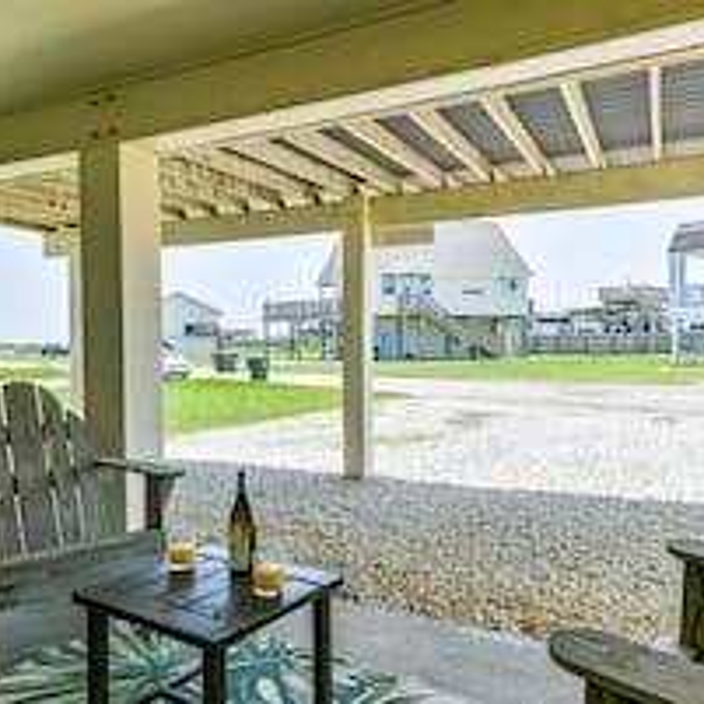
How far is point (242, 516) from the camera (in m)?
2.06
